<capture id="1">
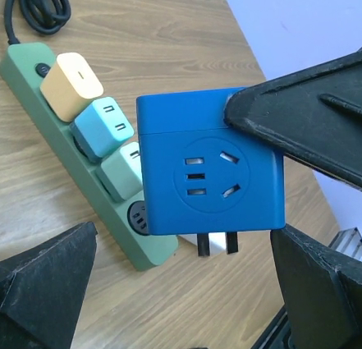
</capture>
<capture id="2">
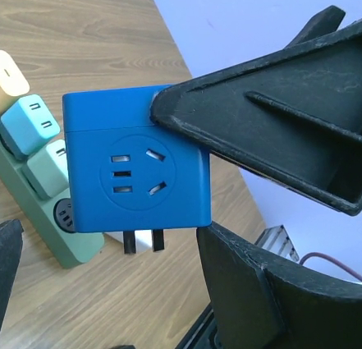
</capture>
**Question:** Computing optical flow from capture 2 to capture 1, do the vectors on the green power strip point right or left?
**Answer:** Right.

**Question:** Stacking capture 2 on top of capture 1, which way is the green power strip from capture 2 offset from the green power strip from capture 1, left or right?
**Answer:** Left.

